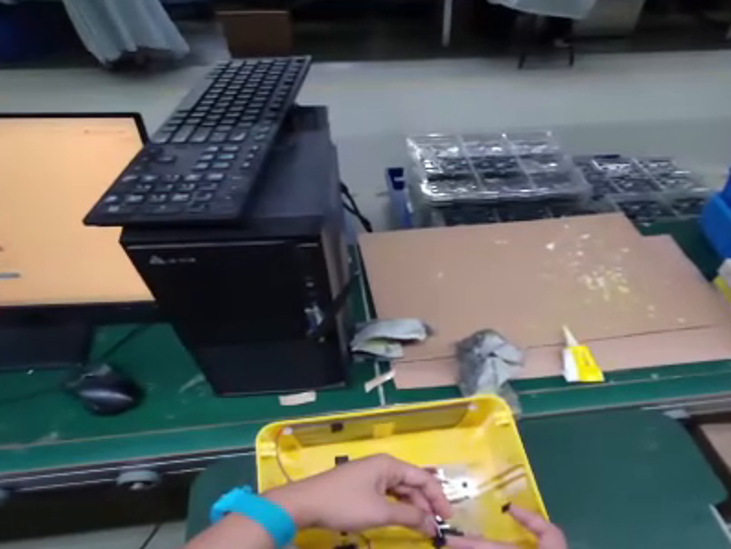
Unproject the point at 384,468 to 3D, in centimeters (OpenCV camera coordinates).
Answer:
(1.7, 21.0, 47.0)

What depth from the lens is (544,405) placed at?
722mm

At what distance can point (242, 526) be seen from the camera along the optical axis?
15.31 inches

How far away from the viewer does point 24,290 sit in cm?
74.9

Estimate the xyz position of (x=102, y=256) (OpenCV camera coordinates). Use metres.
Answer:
(-0.303, -0.027, 0.702)

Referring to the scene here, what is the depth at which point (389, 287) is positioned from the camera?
0.88 m

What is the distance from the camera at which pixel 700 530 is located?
0.60 m

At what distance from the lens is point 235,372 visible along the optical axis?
71.2 centimetres

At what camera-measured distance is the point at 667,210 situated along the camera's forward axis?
60.46 inches

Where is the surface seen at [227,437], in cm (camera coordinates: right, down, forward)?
(-16.4, 26.0, 71.1)

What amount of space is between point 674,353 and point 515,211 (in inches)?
34.88

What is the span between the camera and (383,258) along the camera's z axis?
93.2cm

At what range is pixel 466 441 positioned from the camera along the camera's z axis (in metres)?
0.65
